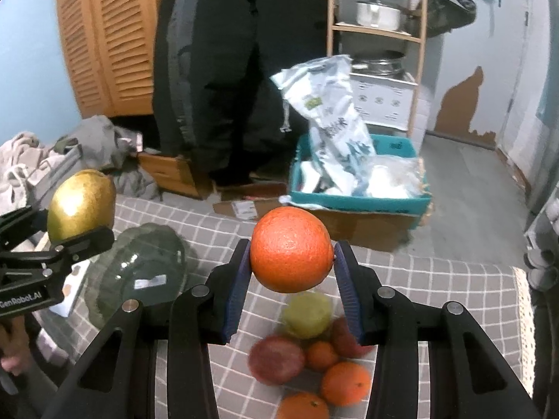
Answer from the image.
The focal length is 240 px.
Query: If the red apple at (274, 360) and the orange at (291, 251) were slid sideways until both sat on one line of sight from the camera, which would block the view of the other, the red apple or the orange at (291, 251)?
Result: the orange
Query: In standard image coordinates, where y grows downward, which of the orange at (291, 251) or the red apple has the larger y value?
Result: the red apple
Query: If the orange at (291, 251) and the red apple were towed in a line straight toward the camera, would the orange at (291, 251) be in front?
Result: yes
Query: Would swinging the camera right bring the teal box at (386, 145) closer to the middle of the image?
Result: yes
